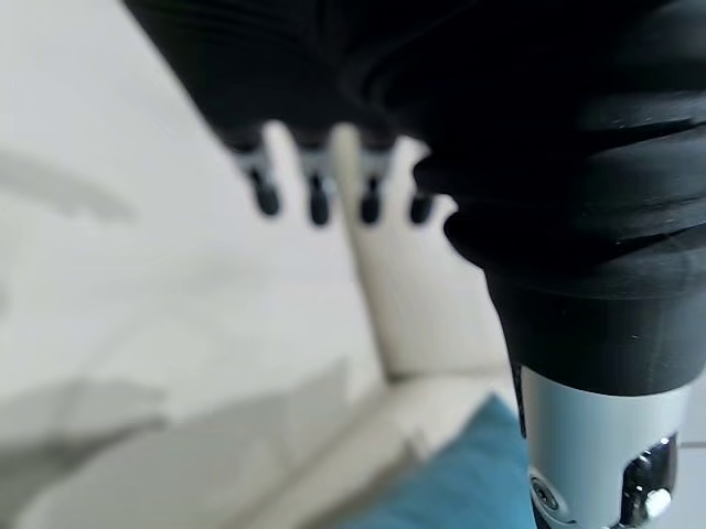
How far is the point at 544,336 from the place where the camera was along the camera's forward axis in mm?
85

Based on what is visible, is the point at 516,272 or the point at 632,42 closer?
the point at 632,42

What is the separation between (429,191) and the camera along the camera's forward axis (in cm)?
7.9

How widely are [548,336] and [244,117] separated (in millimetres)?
94

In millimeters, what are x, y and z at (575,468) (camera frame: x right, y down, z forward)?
(60, 52, 97)

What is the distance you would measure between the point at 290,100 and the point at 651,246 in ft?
0.262

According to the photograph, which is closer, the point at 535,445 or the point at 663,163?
the point at 663,163

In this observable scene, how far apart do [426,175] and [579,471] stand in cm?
9.2

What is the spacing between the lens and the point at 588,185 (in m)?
0.057

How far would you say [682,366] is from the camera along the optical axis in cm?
8.5

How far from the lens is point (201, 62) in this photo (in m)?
0.074

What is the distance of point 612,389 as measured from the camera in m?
0.081

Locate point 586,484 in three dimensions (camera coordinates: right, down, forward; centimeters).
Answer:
(6.5, 5.7, 9.9)

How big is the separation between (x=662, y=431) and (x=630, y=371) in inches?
0.95

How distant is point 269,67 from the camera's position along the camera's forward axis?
2.88 inches

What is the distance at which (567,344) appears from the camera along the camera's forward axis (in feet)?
0.267

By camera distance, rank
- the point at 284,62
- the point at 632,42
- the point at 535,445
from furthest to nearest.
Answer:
the point at 535,445, the point at 284,62, the point at 632,42
